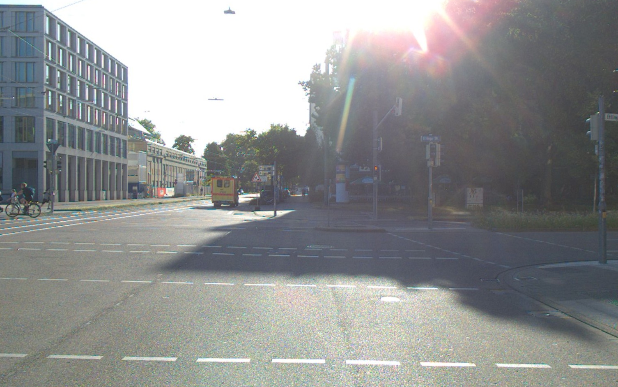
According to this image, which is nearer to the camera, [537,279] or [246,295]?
[246,295]

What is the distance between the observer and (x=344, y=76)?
50113mm

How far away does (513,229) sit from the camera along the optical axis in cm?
2410

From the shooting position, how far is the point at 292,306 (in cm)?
933

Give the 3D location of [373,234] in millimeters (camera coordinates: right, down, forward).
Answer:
(2275, 1353, 23168)

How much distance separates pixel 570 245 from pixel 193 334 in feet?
48.3

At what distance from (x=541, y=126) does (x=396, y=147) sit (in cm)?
1465

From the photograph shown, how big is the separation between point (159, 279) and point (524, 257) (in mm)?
9247

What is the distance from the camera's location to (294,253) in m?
16.8

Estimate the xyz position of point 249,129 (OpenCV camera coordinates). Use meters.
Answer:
(-7.03, -7.25, 78.89)

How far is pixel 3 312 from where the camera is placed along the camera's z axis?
8443 mm

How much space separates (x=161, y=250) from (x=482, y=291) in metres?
8.93

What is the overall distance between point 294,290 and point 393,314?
234cm

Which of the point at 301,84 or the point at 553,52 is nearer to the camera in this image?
the point at 553,52

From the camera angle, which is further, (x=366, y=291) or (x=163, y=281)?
(x=163, y=281)

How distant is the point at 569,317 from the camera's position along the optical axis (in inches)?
348

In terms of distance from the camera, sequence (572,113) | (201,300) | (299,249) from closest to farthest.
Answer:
(201,300)
(299,249)
(572,113)

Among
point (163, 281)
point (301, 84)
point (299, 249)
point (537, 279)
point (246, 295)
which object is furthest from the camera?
point (301, 84)

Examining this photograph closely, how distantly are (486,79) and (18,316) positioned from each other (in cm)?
3815

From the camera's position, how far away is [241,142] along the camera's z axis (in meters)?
78.7

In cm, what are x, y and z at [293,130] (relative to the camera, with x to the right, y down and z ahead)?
(-174, -682, 7568)

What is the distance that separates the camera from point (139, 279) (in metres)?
11.5

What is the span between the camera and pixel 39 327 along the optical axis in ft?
24.8
